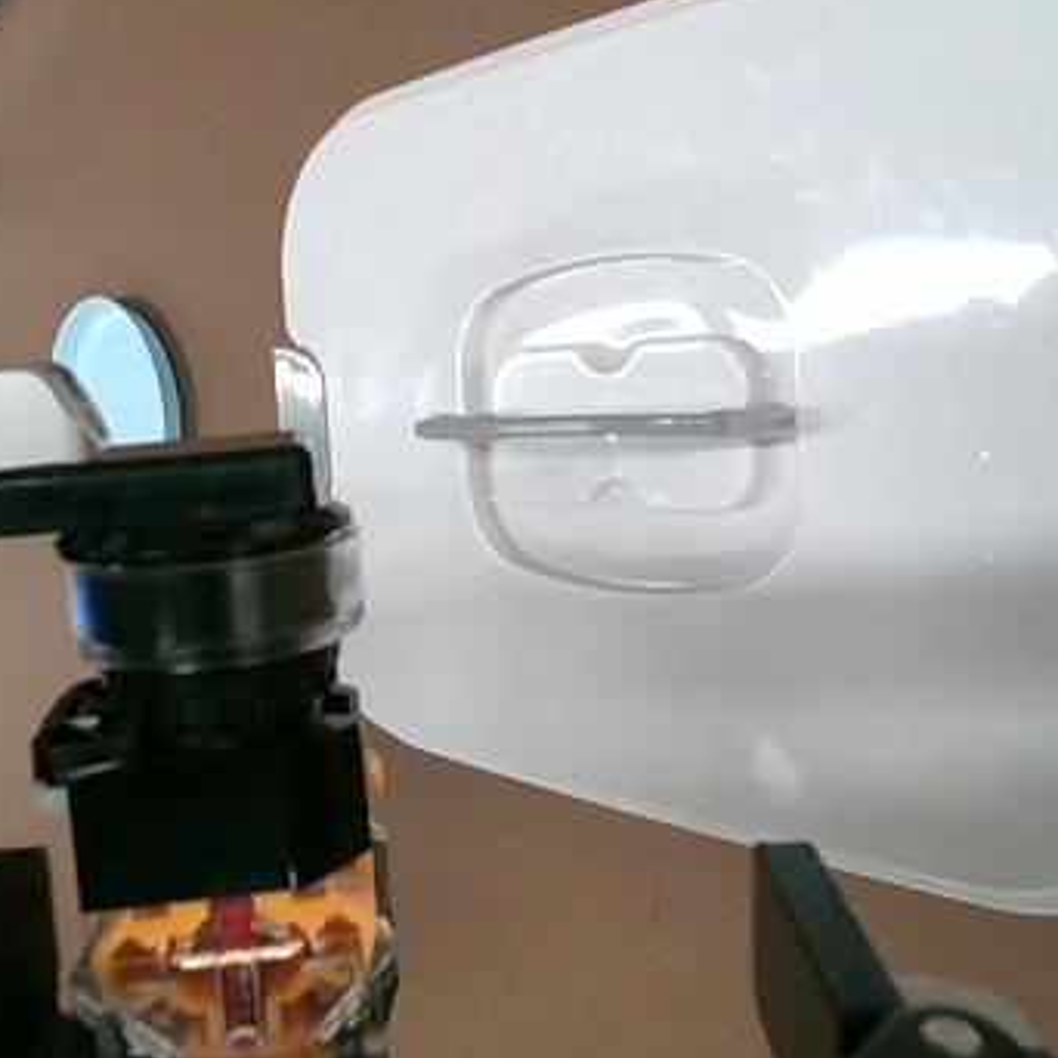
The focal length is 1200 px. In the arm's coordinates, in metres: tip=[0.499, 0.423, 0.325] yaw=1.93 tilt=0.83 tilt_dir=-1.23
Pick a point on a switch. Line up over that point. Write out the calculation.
Switch: at (215, 846)
Spot straight below the gripper: (401, 867)
Offset right in the image ≈ 0.012 m, ignoring height (the point only appears left of the landing spot because of the viewpoint)
Offset up in the image ≈ 0.018 m
Image right, in the arm's axes = (cos(yaw), sin(yaw)) = (cos(1.93), sin(1.93)) = (-0.352, 0.936)
Image up, in the arm's axes = (-sin(yaw), cos(yaw)) = (-0.936, -0.352)
Move = offset right · image right + offset up · image up = 0.012 · (-0.352, 0.936) + 0.018 · (-0.936, -0.352) = (-0.021, 0.005) m
New position = tip + move = (0.499, 0.423) + (-0.021, 0.005) = (0.478, 0.428) m
Length of the move = √((-0.021)² + 0.005²) = 0.022 m
Lined up to begin with (within 0.02 m)? 0.022 ≥ 0.02, so no
